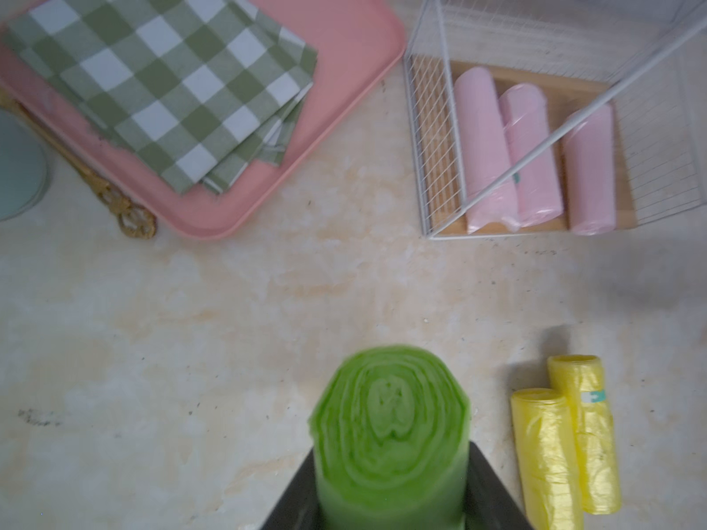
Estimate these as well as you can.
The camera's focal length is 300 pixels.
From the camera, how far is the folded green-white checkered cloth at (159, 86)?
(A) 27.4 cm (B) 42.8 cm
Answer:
A
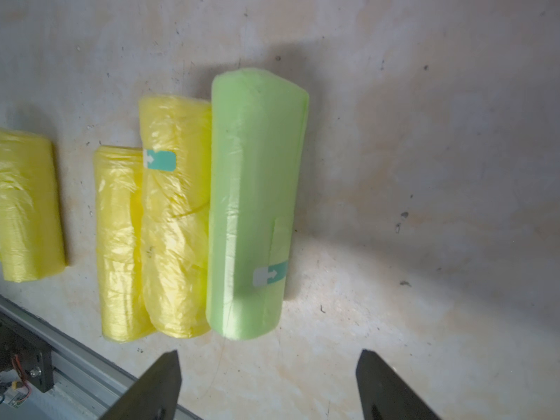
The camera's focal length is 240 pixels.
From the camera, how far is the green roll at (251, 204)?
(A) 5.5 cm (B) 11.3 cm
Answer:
B
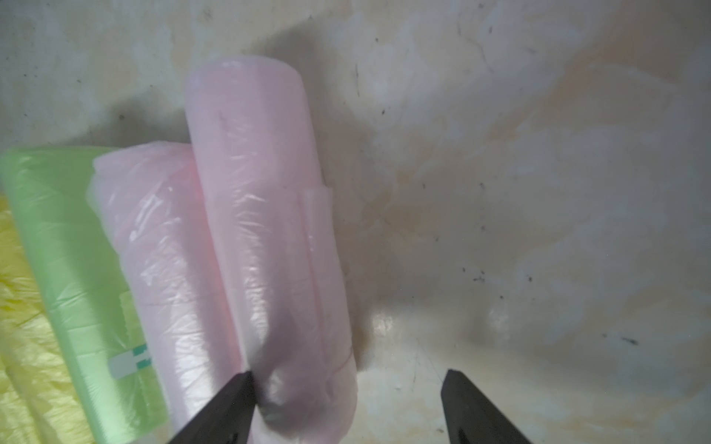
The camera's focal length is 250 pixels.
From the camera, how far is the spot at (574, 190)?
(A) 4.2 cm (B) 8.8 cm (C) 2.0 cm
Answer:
B
